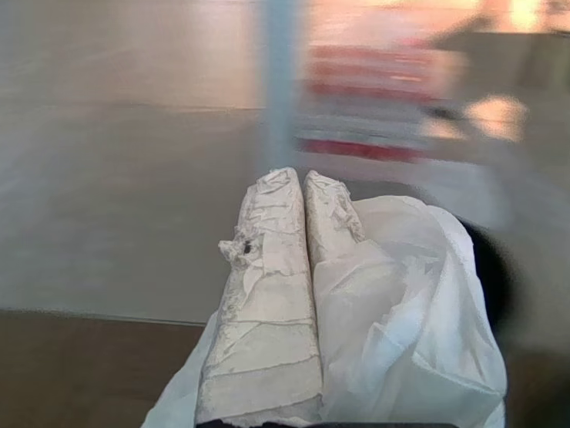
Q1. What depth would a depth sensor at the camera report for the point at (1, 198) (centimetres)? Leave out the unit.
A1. 102.8

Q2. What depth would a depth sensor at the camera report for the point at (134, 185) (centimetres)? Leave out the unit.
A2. 106.4

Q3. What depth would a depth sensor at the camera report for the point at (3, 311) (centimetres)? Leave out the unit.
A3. 84.1

